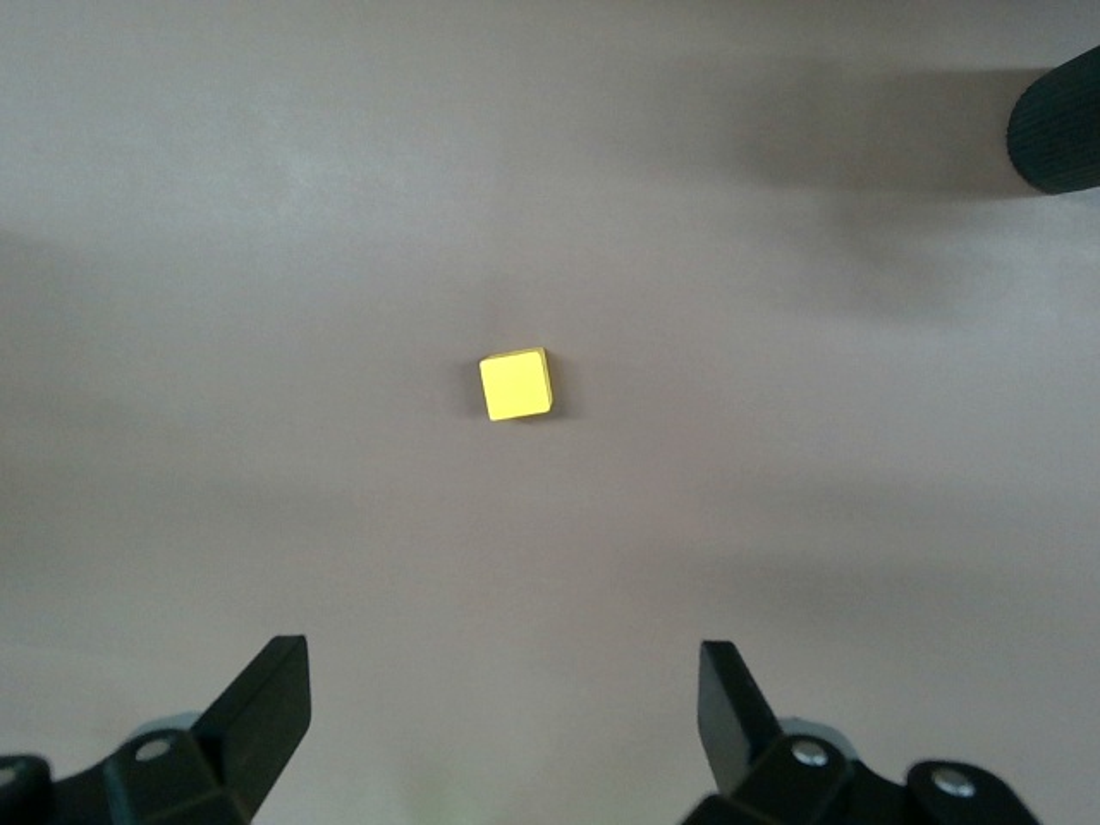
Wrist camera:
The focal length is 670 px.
distance camera the block
(Unit: centimeters) No need to be exact.
Answer: The distance between the lens and the block is 53 centimetres.
Am I right that the block is wider than 3 centimetres? Return a boolean.
Answer: True
